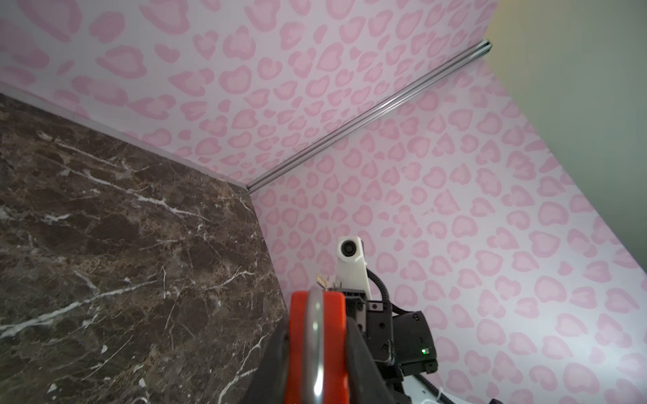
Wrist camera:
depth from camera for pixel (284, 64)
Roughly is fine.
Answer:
0.52 m.
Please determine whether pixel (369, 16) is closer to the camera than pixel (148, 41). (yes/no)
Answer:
No.
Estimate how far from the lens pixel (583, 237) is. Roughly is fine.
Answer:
0.63 m.
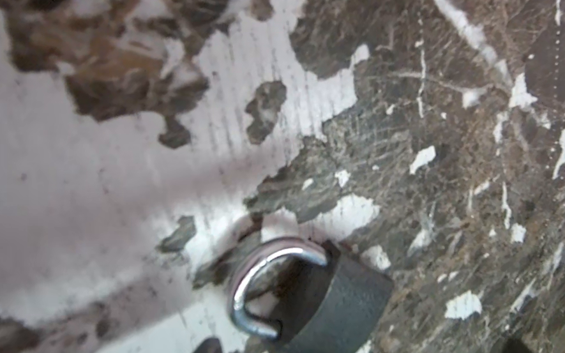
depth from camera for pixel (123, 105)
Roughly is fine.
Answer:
0.09 m.
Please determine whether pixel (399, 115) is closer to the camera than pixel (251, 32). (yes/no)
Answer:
No.
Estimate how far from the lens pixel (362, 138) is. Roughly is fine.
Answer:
0.12 m.
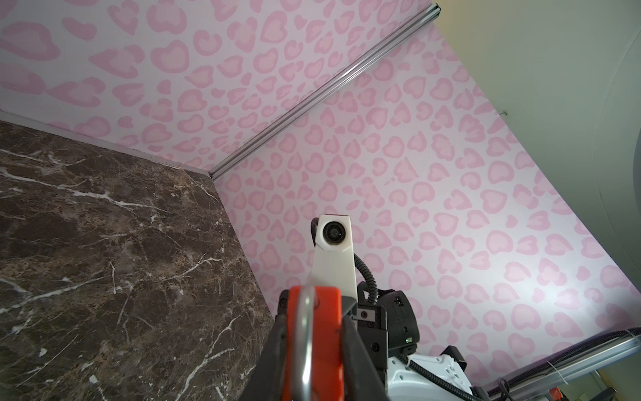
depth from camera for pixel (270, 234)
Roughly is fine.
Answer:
0.85 m.
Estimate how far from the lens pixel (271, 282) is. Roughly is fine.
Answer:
0.83 m.
